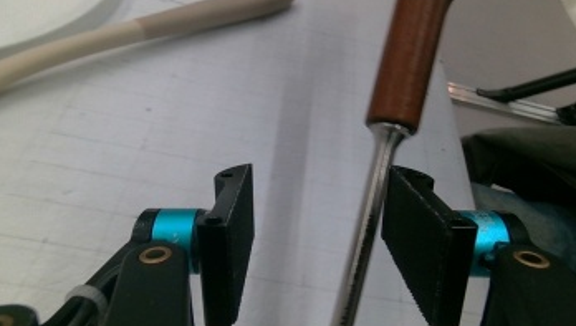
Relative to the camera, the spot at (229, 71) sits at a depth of 24 centimeters.
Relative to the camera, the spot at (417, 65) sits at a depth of 12 centimeters.
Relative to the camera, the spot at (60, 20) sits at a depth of 22 centimeters.
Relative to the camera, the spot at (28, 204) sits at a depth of 17 centimeters.
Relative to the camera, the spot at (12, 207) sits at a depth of 16 centimeters.
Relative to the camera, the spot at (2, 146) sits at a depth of 18 centimeters.
